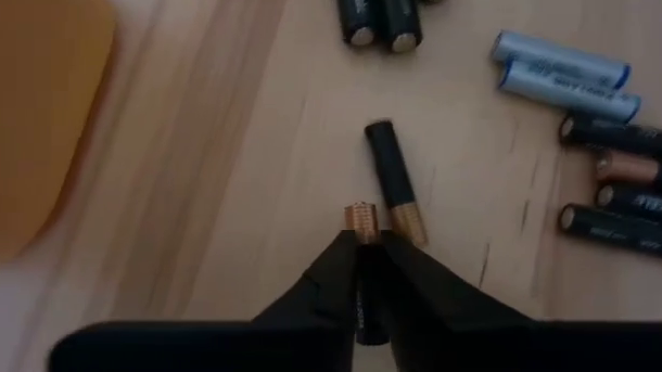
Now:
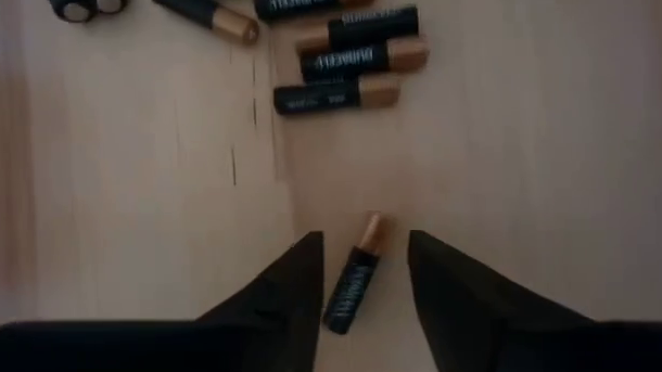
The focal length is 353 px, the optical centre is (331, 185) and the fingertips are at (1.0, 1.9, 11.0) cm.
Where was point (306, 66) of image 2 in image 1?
[619, 197]
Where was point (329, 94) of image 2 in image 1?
[643, 236]
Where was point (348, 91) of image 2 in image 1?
out of view
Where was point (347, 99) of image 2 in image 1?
out of view
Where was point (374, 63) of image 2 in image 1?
out of view
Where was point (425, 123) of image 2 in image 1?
out of view
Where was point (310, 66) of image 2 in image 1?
[626, 200]
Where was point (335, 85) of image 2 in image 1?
[652, 229]
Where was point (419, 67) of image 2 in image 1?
out of view
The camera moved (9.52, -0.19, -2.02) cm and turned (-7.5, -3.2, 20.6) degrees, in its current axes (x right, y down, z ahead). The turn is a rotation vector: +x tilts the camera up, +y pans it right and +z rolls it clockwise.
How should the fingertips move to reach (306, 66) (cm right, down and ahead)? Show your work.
In image 1: (619, 197)
Lens distortion: small
Without the rotation = (619, 197) rotated by (7.5, 3.2, -20.6) degrees = (637, 37)
Disparity in x = 637 - 306 = 331 px
Pixels from centre = 637 - 331 = 306 px
Depth = (focal length * move right - pixels from centre * move ahead) / disparity = (353 * 9.52 - 306 * (-2.02)) / 331 = (3360.56 - (-618.12)) / 331 = 3978.68 / 331 = 12.0 cm
Right of the camera = (x - centre x) * depth / focal length = (306 - 331) * 12.0 / 353 = -0.8 cm
Down from the camera = (y - centre y) * depth / focal length = (66 - 185) * 12.0 / 353 = -4.0 cm
Offset = (right, down, depth) - fingertips = (-0.8, -4.0, 12.0) - (1.0, 1.9, 11.0) = (-1.8, -5.9, 1.0) cm
Is that point where the fingertips would close? no
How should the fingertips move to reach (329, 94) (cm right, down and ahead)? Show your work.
In image 1: (643, 236)
Lens distortion: small
Without the rotation = (643, 236) rotated by (7.5, 3.2, -20.6) degrees = (673, 68)
Disparity in x = 673 - 329 = 344 px
Pixels from centre = 673 - 331 = 342 px
Depth = (focal length * move right - pixels from centre * move ahead) / disparity = (353 * 9.52 - 342 * (-2.02)) / 344 = (3360.56 - (-690.84)) / 344 = 4051.4 / 344 = 11.8 cm
Right of the camera = (x - centre x) * depth / focal length = (329 - 331) * 11.8 / 353 = -0.1 cm
Down from the camera = (y - centre y) * depth / focal length = (94 - 185) * 11.8 / 353 = -3.0 cm
Offset = (right, down, depth) - fingertips = (-0.1, -3.0, 11.8) - (1.0, 1.9, 11.0) = (-1.1, -4.9, 0.8) cm
Is that point where the fingertips would close? no
